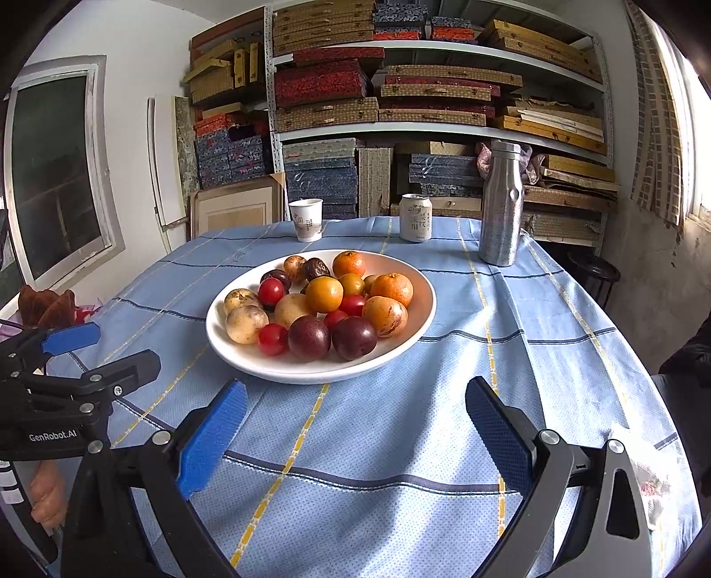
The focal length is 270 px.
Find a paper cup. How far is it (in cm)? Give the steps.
Pixel: (307, 211)
Edges: (293, 223), (321, 217)
Span in the image = sqrt((321 - 293)^2 + (223 - 217)^2) = 29 px
Actual span ≈ 5.9 cm
Distance = focal length * actual span / span in the image = 270 * 5.9 / 29 = 54.9 cm
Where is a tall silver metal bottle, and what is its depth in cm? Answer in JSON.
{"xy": [497, 239], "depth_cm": 40.7}
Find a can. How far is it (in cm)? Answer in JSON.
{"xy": [416, 207], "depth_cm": 48.5}
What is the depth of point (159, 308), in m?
0.364
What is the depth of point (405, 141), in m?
1.265
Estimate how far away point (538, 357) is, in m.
0.235
